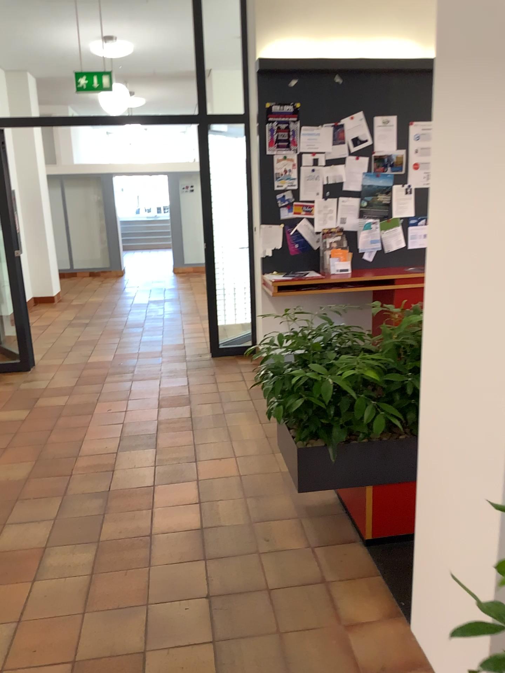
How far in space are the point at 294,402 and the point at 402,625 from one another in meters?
0.94

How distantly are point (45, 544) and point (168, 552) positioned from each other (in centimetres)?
61

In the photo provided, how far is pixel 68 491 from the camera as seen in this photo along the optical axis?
10.4 ft

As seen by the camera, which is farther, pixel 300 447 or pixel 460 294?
pixel 300 447

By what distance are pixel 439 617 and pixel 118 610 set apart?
1.24m

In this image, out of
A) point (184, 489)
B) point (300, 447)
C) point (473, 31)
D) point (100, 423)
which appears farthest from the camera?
point (100, 423)

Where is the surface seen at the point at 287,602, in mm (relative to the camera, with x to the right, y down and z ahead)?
(143, 1107, 2262)

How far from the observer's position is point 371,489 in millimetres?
2559

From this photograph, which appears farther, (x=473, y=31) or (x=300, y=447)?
(x=300, y=447)

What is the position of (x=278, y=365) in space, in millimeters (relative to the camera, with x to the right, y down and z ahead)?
(124, 164, 2516)

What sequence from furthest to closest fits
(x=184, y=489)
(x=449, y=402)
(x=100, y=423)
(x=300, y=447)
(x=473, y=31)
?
(x=100, y=423) > (x=184, y=489) > (x=300, y=447) > (x=449, y=402) > (x=473, y=31)

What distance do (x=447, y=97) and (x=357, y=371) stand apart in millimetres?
1144

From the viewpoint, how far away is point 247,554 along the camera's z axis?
2.57 m

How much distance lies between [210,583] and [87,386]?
9.43 feet

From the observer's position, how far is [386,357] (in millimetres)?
2473

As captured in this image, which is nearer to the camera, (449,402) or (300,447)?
(449,402)

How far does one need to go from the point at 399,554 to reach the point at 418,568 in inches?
24.0

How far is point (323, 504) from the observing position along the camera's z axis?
2.97m

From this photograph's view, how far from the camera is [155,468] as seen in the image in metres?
3.43

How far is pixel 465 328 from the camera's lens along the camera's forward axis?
155 cm

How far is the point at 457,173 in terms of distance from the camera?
5.00 feet

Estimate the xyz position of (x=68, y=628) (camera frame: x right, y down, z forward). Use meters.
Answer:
(-0.71, 1.16, 2.16)

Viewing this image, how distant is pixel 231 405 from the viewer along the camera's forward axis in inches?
175
